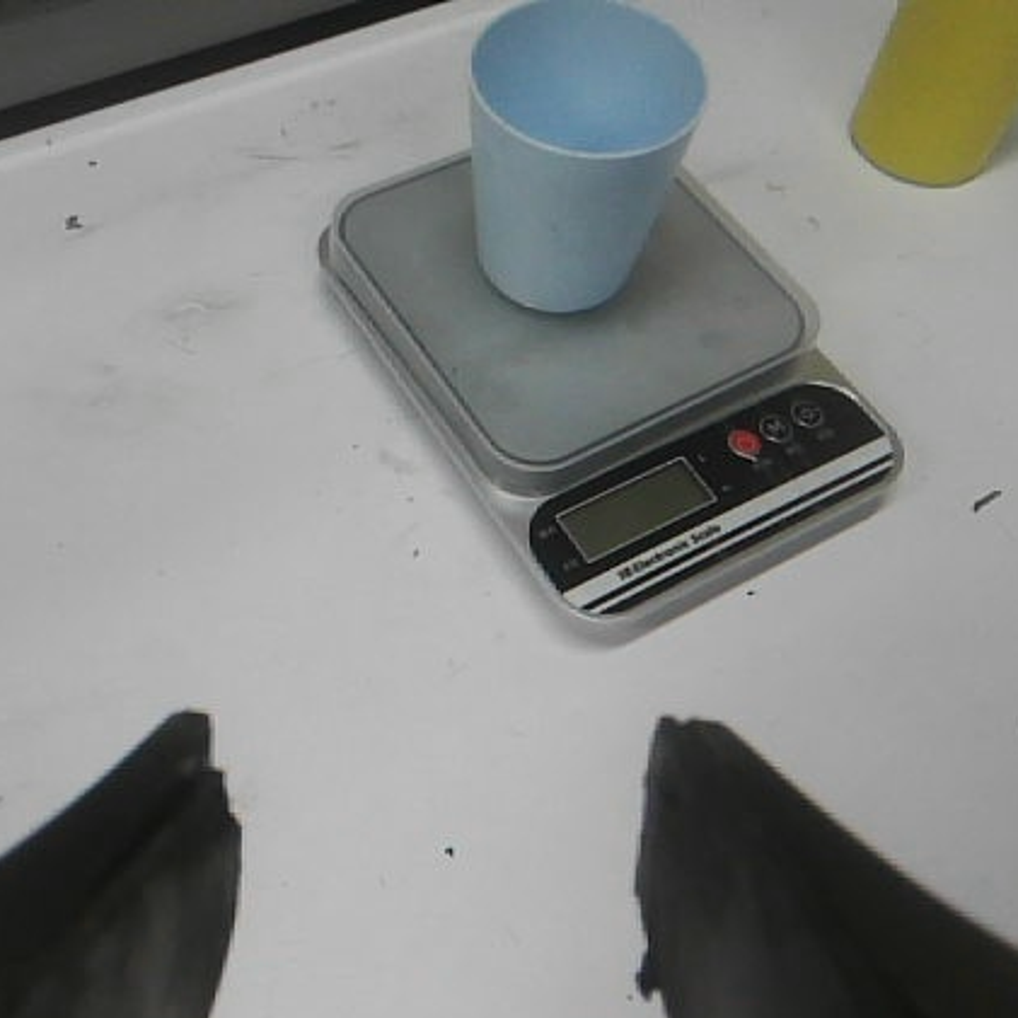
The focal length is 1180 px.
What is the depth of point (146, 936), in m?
0.094
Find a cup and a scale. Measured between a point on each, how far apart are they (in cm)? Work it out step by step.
Cup: pixel (588, 85), depth ≈ 41.0 cm
Scale: pixel (658, 441), depth ≈ 41.9 cm
Offset in the image plane ≈ 12.4 cm
Depth offset = 41.9 − 41.0 = 0.9 cm
Total distance = √(offset in the image plane² + depth offset²) = √(12.4² + 0.9²) = 12.4 cm
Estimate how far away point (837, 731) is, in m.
0.388
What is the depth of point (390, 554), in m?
0.415
